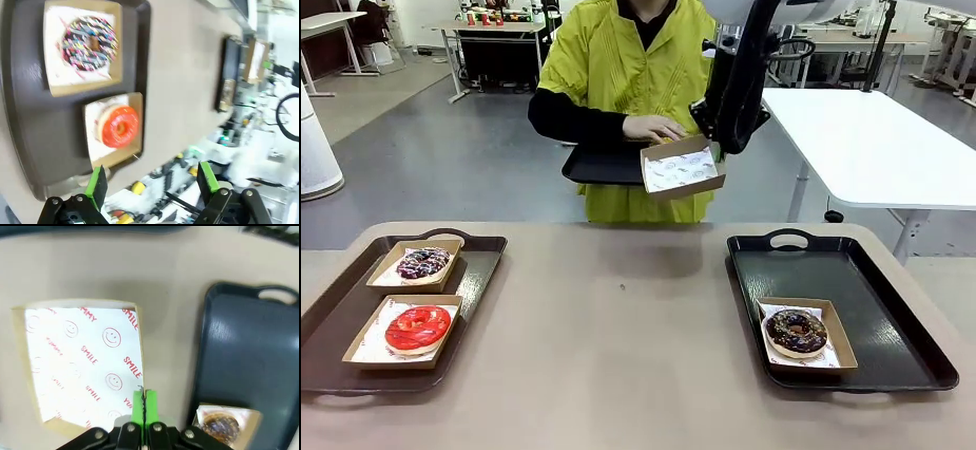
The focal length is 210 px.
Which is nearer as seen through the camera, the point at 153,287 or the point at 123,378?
the point at 123,378

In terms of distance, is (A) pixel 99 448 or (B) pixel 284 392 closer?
(A) pixel 99 448

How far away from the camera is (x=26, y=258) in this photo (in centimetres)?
34.7

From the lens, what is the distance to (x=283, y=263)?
1.050 ft

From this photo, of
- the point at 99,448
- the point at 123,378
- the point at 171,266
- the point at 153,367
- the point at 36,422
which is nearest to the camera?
the point at 99,448

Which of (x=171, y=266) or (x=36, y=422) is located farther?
(x=36, y=422)

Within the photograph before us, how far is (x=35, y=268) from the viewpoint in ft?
1.147

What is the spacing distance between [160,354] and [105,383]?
207 millimetres

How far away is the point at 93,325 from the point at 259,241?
13.30 inches

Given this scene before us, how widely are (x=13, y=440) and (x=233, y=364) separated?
0.608 m

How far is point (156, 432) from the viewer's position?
0.100m

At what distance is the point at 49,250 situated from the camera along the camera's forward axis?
34.1cm

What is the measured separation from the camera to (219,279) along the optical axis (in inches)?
13.24

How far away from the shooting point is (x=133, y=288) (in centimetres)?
34.9

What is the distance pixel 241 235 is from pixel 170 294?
175mm

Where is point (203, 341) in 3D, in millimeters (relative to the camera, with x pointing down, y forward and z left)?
(4, 345, -91)

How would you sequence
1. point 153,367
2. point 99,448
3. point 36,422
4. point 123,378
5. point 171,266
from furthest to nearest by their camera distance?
point 36,422, point 153,367, point 171,266, point 123,378, point 99,448

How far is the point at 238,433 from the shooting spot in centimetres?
35.8

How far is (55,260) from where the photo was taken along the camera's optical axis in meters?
0.345

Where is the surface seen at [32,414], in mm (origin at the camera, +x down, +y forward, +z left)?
(184, 423, 283)

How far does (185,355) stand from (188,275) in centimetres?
14.2

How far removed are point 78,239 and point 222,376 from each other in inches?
14.47

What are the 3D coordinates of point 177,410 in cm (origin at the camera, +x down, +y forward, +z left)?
(14.6, 39.4, -5.6)
